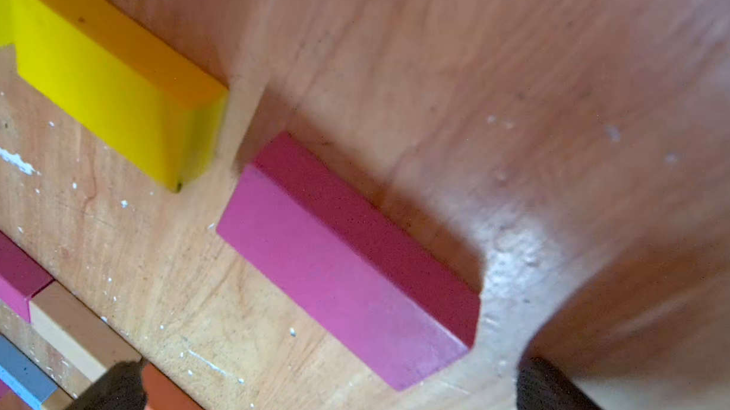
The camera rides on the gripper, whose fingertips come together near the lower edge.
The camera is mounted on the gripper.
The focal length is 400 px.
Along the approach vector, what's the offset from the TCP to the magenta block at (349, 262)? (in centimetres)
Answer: Estimated 0.6 cm.
